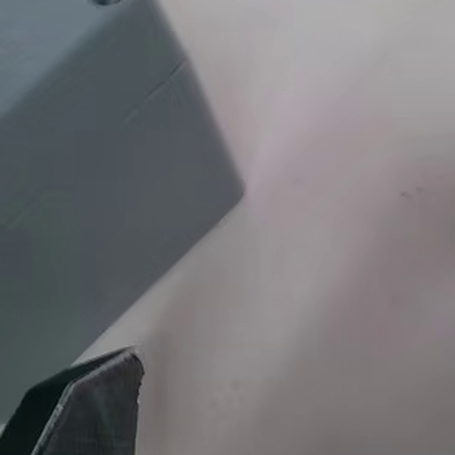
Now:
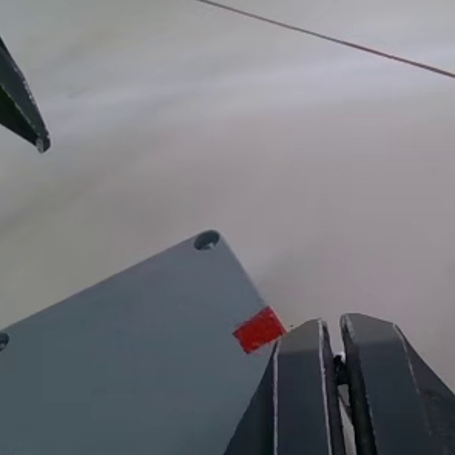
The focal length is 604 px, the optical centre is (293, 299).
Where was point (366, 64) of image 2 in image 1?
out of view
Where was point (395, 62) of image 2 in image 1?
out of view
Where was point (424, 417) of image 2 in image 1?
on the gripper
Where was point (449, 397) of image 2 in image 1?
on the gripper
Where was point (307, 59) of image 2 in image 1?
out of view
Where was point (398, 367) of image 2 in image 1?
on the gripper
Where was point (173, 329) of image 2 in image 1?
out of view
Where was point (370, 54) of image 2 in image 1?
out of view
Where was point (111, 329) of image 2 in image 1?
out of view
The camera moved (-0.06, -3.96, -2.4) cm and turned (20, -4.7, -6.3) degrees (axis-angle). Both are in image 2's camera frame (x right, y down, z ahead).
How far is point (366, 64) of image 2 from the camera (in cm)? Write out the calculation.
In image 1: out of view, so can't triangulate
Estimated depth ≈ 32.8 cm
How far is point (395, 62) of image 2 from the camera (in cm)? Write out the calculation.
In image 1: out of view, so can't triangulate
Estimated depth ≈ 32.3 cm
